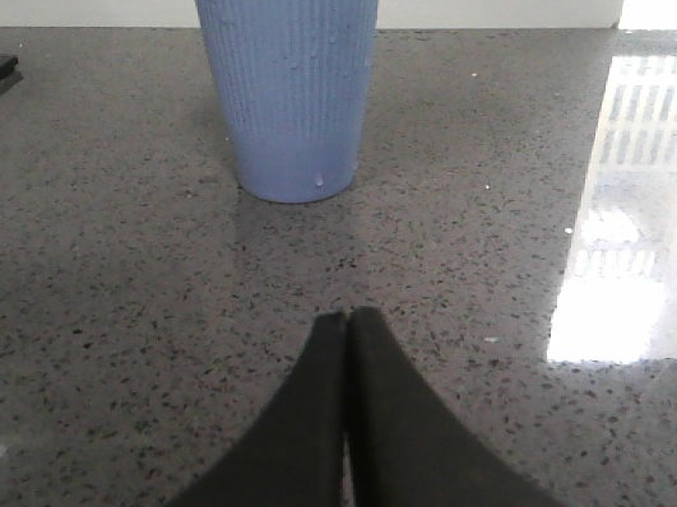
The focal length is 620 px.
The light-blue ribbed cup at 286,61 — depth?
I'd say 0.239 m.

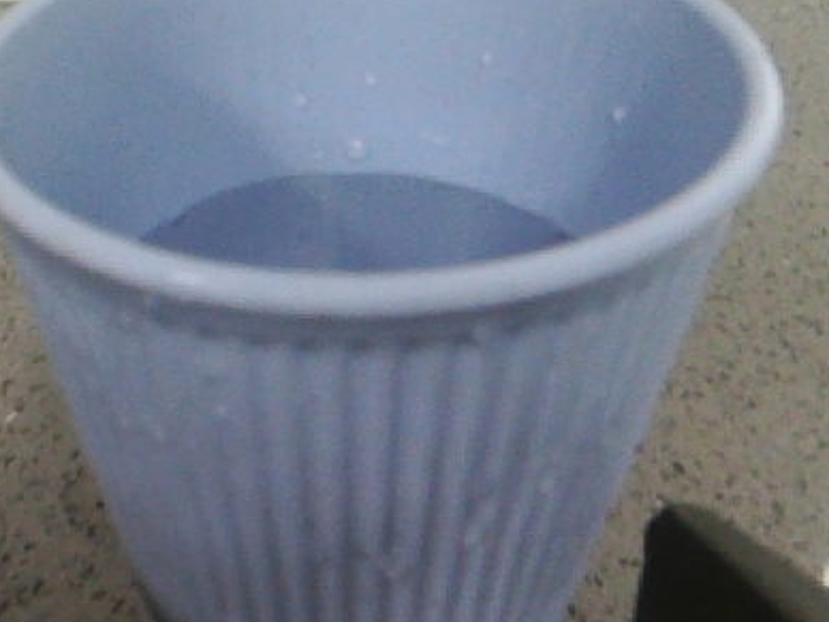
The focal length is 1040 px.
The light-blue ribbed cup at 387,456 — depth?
I'd say 0.091 m.

